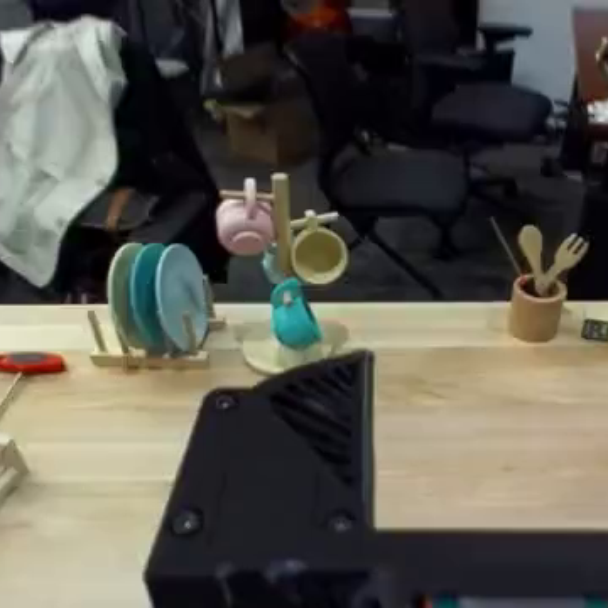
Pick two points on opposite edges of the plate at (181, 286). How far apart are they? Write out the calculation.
Real size ≈ 11.4 cm
Edges: (174, 245), (187, 349)
Size in pixels = √((187 - 174)² + (349 - 245)²) = 105 px
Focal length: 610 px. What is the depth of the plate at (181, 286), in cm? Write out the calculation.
Depth = focal length × real size / size in pixels = 610 × 11.4 / 105 = 66.2 cm
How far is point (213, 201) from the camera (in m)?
1.490
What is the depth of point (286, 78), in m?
3.306
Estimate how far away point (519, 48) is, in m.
3.336
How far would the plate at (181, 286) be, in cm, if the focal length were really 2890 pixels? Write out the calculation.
Depth = focal length × real size / size in pixels = 2890 × 11.4 / 105 = 313.8 cm
